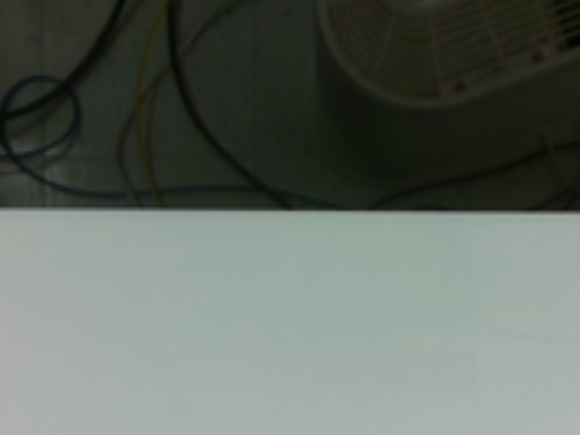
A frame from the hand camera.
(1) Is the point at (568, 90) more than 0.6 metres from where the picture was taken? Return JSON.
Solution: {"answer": true}
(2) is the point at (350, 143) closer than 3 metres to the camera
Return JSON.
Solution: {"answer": true}
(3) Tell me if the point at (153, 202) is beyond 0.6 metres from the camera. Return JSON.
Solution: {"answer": true}
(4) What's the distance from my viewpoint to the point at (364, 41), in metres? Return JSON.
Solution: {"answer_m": 1.03}
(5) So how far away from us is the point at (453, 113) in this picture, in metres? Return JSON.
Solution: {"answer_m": 1.06}
